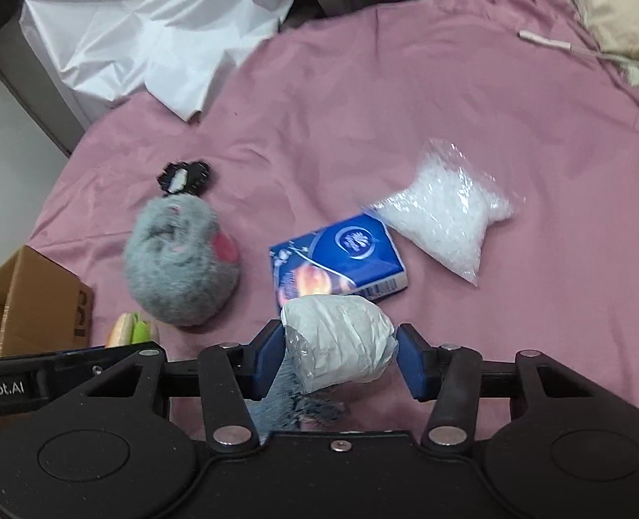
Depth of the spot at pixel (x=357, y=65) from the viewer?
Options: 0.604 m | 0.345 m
0.345 m
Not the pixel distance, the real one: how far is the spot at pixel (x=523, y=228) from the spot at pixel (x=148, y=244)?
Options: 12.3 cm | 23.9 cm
23.9 cm
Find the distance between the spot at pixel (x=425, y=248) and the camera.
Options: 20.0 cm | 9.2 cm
20.0 cm
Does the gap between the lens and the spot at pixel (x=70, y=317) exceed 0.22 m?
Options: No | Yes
Yes
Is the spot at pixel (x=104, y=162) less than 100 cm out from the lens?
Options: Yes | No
Yes
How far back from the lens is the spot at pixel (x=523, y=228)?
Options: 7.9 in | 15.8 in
7.9 in
